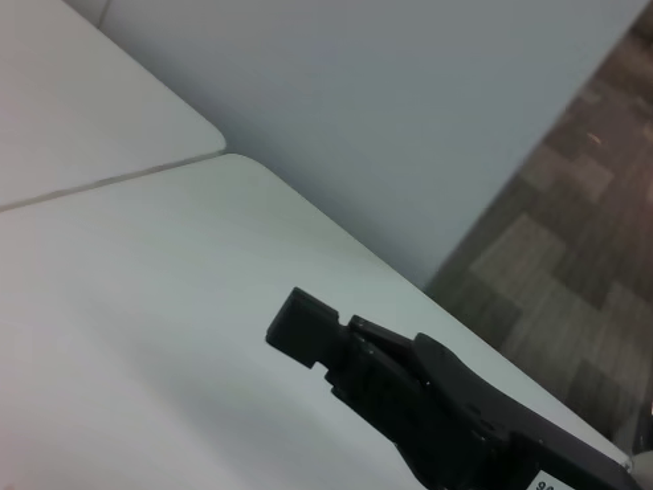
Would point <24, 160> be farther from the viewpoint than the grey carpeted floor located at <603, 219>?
no
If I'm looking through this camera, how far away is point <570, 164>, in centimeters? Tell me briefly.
The depth of point <570, 164> is 410.0 cm.
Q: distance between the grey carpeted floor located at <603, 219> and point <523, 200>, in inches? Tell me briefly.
Between the grey carpeted floor located at <603, 219> and point <523, 200>, the distance is 21.8 in.
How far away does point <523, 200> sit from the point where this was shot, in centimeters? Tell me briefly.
The z-distance from the camera to point <523, 200> is 327.2 cm.
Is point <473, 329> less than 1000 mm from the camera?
no
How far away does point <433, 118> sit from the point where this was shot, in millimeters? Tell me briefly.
Point <433, 118> has a depth from the camera of 642 mm.
